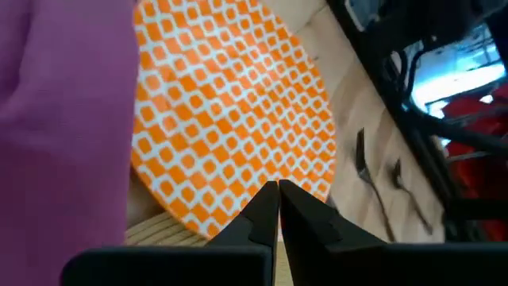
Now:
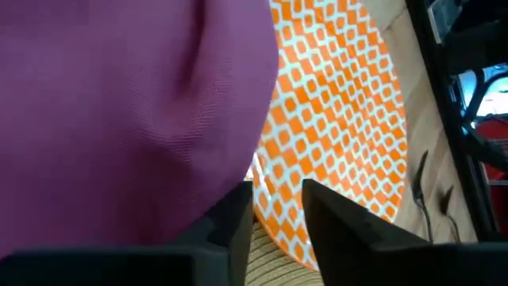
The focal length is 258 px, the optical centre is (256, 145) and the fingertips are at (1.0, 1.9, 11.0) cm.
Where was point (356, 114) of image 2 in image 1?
[275, 103]
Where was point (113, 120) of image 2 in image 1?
out of view
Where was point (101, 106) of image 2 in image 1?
out of view
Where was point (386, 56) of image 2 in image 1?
[299, 48]
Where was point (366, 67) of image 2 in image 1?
[281, 60]
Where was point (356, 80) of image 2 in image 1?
[272, 73]
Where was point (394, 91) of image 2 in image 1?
[313, 78]
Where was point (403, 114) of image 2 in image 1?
[326, 97]
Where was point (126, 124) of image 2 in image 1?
out of view
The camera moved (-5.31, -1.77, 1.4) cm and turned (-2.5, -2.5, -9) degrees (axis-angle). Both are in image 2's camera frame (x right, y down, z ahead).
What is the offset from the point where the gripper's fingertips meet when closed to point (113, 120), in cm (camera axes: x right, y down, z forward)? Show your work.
Same point in image 1: out of view, so can't triangulate
Estimated depth ≈ 9.3 cm
Right of the camera = (x - centre x) · depth / focal length = (113 - 256) · 9.3 / 258 = -5.2 cm
Down from the camera = (y - centre y) · depth / focal length = (120 - 145) · 9.3 / 258 = -0.9 cm
Offset = (right, down, depth) - fingertips = (-5.2, -0.9, 9.3) - (1.0, 1.9, 11.0) = (-6.2, -2.8, -1.7) cm
Between the fingers? no
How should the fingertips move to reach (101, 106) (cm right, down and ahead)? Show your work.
Same point in image 1: out of view, so can't triangulate
Estimated depth ≈ 9.4 cm
Right of the camera = (x - centre x) · depth / focal length = (101 - 256) · 9.4 / 258 = -5.6 cm
Down from the camera = (y - centre y) · depth / focal length = (106 - 145) · 9.4 / 258 = -1.4 cm
Offset = (right, down, depth) - fingertips = (-5.6, -1.4, 9.4) - (1.0, 1.9, 11.0) = (-6.6, -3.3, -1.6) cm
Between the fingers? no
